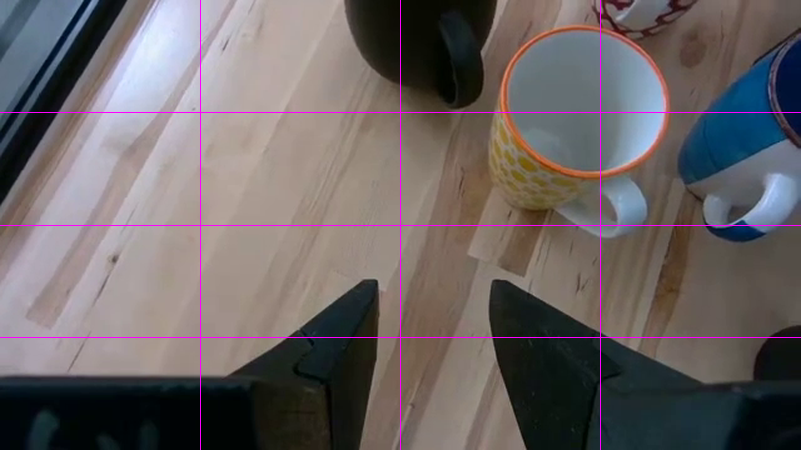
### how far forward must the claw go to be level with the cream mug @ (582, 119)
18.1 cm.

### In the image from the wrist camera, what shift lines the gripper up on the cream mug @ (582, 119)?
10.9 cm right, 3.2 cm up.

